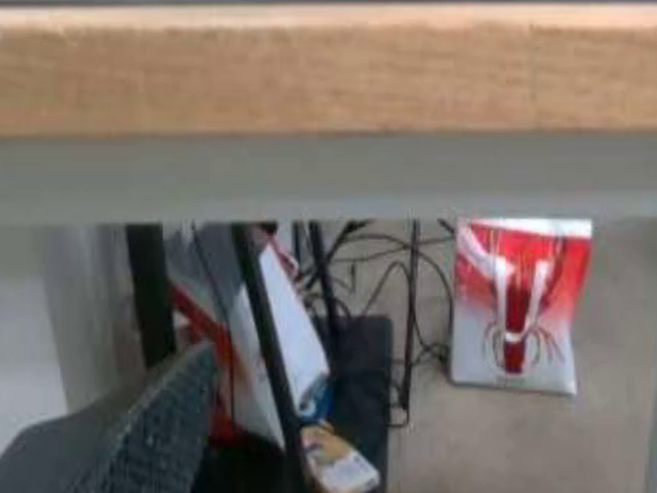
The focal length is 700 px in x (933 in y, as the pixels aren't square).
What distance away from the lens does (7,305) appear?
961 mm

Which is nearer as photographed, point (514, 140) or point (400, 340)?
point (514, 140)

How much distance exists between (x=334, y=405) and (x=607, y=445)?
0.56 m

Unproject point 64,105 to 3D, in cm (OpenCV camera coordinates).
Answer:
(-6.2, -2.5, 18.3)

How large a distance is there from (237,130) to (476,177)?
6.5cm

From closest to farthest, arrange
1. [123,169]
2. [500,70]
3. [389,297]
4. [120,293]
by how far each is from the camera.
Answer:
[500,70] → [123,169] → [120,293] → [389,297]

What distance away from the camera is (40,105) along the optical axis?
0.18 metres

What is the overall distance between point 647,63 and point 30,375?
0.96 m

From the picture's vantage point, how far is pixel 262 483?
1200mm

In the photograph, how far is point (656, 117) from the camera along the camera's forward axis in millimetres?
163

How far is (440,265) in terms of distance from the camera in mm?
2051

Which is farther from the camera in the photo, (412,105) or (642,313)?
(642,313)

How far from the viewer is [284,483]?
3.915 feet

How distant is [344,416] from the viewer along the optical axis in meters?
1.34

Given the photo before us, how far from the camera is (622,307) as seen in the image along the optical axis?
1.84 metres

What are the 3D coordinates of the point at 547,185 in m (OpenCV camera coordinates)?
(0.061, -0.013, 0.191)

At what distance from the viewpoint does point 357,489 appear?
114.4 cm

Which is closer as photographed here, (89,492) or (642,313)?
(89,492)

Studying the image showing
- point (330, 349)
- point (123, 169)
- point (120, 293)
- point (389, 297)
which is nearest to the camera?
point (123, 169)

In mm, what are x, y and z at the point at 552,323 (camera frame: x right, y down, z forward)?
(485, 124, 1460)

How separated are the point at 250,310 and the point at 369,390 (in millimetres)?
386

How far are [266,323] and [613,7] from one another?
3.035 feet

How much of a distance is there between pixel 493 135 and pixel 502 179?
2.3 centimetres
